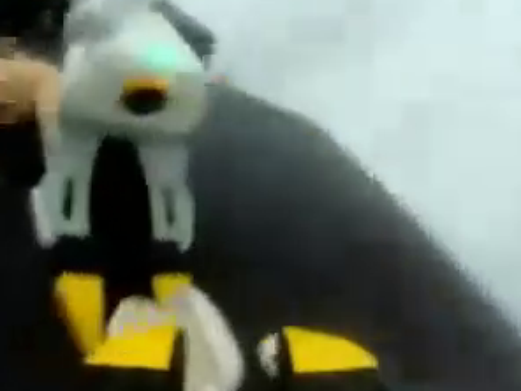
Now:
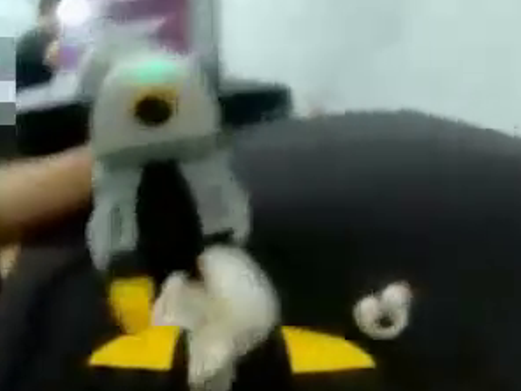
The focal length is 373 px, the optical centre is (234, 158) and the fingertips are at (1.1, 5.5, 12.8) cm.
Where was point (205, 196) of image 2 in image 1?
[158, 194]
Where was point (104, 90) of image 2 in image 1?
[102, 51]
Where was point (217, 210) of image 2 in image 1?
[167, 215]
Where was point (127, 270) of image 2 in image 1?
[72, 258]
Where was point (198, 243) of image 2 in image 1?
[148, 250]
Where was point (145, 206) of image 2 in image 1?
[97, 186]
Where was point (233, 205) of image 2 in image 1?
[182, 212]
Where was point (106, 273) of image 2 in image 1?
[44, 253]
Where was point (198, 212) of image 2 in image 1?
[150, 211]
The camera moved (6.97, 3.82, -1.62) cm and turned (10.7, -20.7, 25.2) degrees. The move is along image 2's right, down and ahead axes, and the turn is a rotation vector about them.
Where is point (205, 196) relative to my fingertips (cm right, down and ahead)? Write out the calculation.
In image 1: (158, 194)
Lens distortion: small
Without the rotation = (158, 194) rotated by (-10.7, 20.7, -25.2) degrees = (330, 265)
Parallax in x = 330 - 205 = 125 px
Pixels from centre = 330 - 234 = 96 px
Depth = (focal length · move right - pixels from centre · move ahead) / parallax = (373 · 6.97 - 96 · (-1.62)) / 125 = (2599.81 - (-155.52)) / 125 = 2755.33 / 125 = 22.0 cm
Right of the camera = (x - centre x) · depth / focal length = (205 - 234) · 22.0 / 373 = -1.7 cm
Down from the camera = (y - centre y) · depth / focal length = (196 - 158) · 22.0 / 373 = 2.2 cm
From the fingertips = (right, down, depth) - fingertips = (-1.7, 2.2, 22.0) - (1.1, 5.5, 12.8) = (-2.8, -3.3, 9.2) cm
Would closing now pinch that exact spot? no
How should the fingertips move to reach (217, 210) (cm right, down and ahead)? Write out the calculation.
In image 1: (167, 215)
Lens distortion: small
Without the rotation = (167, 215) rotated by (-10.7, 20.7, -25.2) degrees = (348, 284)
Parallax in x = 348 - 217 = 131 px
Pixels from centre = 348 - 234 = 114 px
Depth = (focal length · move right - pixels from centre · move ahead) / parallax = (373 · 6.97 - 114 · (-1.62)) / 131 = (2599.81 - (-184.68)) / 131 = 2784.49 / 131 = 21.3 cm
Right of the camera = (x - centre x) · depth / focal length = (217 - 234) · 21.3 / 373 = -1.0 cm
Down from the camera = (y - centre y) · depth / focal length = (210 - 158) · 21.3 / 373 = 3.0 cm
From the fingertips = (right, down, depth) - fingertips = (-1.0, 3.0, 21.3) - (1.1, 5.5, 12.8) = (-2.1, -2.5, 8.5) cm
Would closing now pinch that exact spot? no
